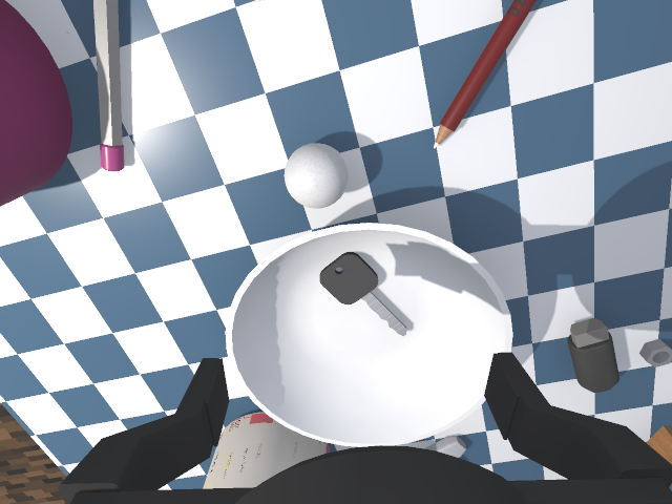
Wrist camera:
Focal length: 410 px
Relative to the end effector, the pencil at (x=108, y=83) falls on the left.
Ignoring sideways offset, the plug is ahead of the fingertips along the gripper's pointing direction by 6 centimeters.
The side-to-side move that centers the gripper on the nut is 17 centimeters to the right.
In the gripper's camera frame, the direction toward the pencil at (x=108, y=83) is up.
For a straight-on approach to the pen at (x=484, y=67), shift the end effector 5 centimeters to the right and 9 centimeters up.
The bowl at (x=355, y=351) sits 10 centimeters from the gripper's fingertips.
